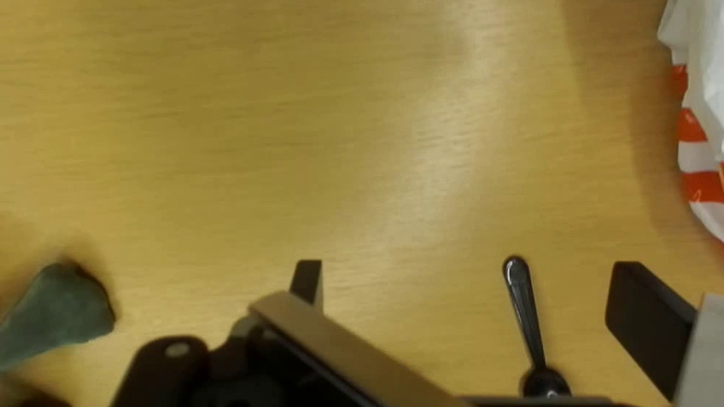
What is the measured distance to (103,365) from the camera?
0.397m

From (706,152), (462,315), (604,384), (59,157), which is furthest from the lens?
(604,384)

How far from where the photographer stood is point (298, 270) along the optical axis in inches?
5.74

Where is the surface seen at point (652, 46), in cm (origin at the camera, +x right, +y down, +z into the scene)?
(16.3, -8.8, 29.8)

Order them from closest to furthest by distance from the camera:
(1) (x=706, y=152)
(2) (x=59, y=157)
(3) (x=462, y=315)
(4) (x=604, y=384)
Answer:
(1) (x=706, y=152)
(2) (x=59, y=157)
(3) (x=462, y=315)
(4) (x=604, y=384)

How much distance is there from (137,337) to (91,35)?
20.9 cm

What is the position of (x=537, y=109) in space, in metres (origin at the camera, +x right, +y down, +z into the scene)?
(0.103, -0.055, 0.314)

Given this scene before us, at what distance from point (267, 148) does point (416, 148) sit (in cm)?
9.0

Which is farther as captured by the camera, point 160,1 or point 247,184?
point 247,184

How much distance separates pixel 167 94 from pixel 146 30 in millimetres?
36

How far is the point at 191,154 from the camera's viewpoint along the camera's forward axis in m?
0.327

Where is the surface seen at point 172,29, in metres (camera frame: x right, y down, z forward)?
(-0.104, -0.096, 0.296)

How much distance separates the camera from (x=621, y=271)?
15.5 cm

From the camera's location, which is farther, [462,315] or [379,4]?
[462,315]

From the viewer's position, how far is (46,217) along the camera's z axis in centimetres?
34.7

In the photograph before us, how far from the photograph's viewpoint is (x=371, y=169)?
1.085 ft

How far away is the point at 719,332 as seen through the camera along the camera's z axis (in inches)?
4.37

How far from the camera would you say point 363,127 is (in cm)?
31.9

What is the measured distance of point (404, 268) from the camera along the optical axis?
361mm

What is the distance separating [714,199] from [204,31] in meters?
0.304

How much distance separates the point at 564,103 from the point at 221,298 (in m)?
0.256

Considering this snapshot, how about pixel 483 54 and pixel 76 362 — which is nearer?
pixel 483 54
